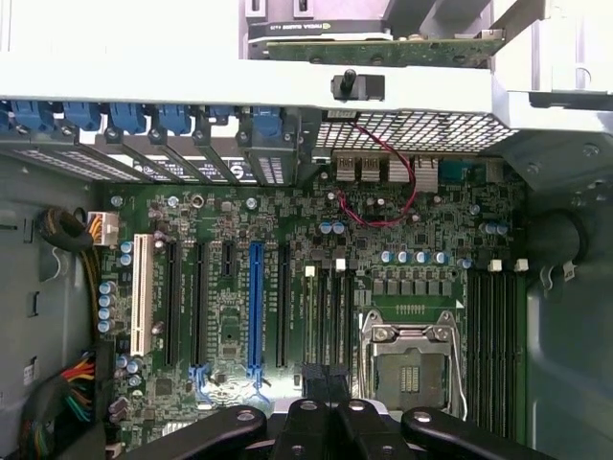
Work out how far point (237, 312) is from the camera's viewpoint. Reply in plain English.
Roughly 283 millimeters.
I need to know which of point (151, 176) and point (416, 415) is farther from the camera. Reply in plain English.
That's point (151, 176).
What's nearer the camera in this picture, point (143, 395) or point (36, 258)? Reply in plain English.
It looks like point (36, 258) is nearer.
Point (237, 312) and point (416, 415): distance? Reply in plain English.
Just about 199 millimeters.
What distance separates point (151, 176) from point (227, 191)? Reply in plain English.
I'd say 54 millimeters.
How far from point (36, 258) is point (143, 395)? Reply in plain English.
Best guess: 126 millimeters.
